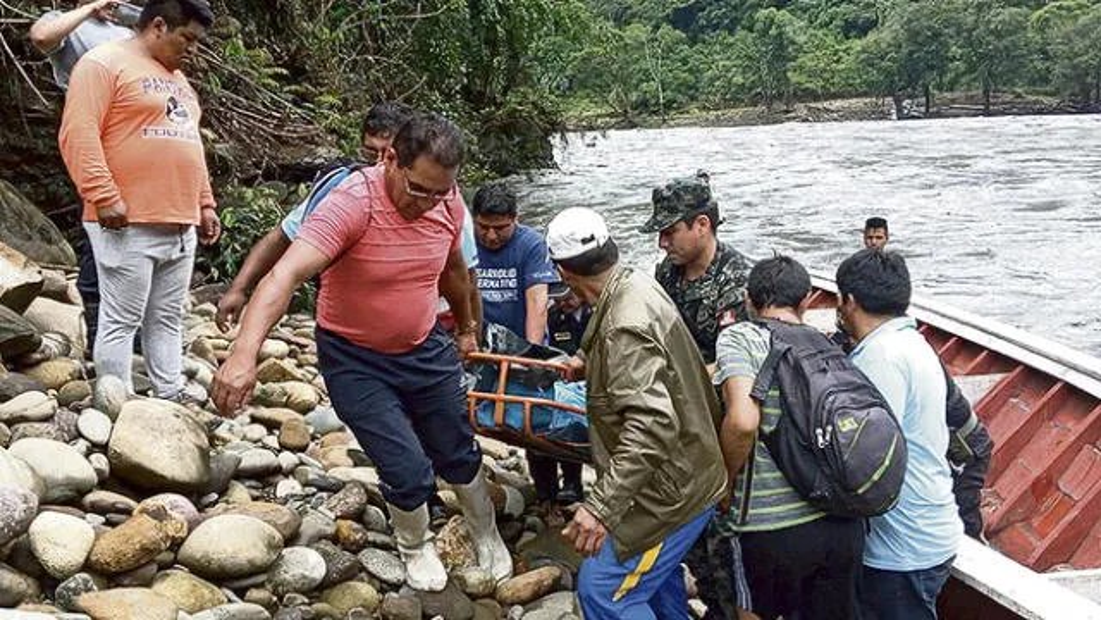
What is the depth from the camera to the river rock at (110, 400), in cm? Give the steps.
Edges: (96, 378), (128, 400)
True size across the line of sight: about 13.9 cm
Apparent size = sqrt((128 - 96)^2 + (400 - 378)^2) = 39 px
Focal length: about 1000 px
Distance = focal length * true size / apparent size = 1000 * 13.9 / 39 = 356.4 cm
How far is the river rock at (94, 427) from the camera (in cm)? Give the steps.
Edges: (94, 408), (94, 445)
True size across the line of sight: about 12.7 cm
Apparent size = 445 - 408 = 37 px
Distance = focal length * true size / apparent size = 1000 * 12.7 / 37 = 343.2 cm
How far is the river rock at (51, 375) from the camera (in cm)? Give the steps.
Edges: (37, 381), (79, 361)
True size across the line of sight: about 18.3 cm
Apparent size = sqrt((79 - 37)^2 + (381 - 361)^2) = 47 px
Distance = focal length * true size / apparent size = 1000 * 18.3 / 47 = 389.4 cm
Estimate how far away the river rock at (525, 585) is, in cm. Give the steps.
Edges: (495, 596), (562, 575)
True size across the line of sight: about 25.6 cm
Apparent size = sqrt((562 - 495)^2 + (596 - 575)^2) = 70 px
Distance = focal length * true size / apparent size = 1000 * 25.6 / 70 = 365.7 cm
